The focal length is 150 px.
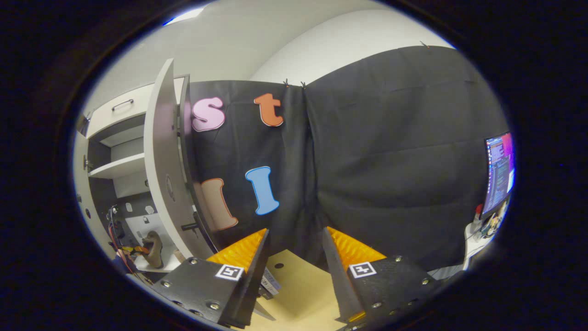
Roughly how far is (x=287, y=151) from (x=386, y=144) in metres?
0.548

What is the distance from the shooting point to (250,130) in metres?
0.773

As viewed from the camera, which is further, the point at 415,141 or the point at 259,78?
the point at 259,78

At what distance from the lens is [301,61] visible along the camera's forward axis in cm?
136.3

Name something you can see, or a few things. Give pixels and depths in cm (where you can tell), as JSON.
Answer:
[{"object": "brown shoe", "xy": [154, 248]}, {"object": "black cloth wall", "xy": [395, 151], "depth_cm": 56.8}]

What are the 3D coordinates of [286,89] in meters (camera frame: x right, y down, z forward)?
(-0.067, -0.688, 0.986)

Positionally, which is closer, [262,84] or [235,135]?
[235,135]

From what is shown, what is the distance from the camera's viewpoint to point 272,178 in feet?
2.648

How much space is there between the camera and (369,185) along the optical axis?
2.168 feet

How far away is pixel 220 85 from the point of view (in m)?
0.720

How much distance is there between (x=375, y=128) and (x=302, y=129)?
459mm

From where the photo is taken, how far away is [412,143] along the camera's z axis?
499 mm

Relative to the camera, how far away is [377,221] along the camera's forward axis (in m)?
0.630

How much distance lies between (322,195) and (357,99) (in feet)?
2.234

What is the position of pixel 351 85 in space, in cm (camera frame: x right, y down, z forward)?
(33.7, -56.7, 71.3)

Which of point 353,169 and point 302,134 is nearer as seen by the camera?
point 353,169

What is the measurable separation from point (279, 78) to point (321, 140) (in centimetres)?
147.1

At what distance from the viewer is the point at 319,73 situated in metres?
1.177
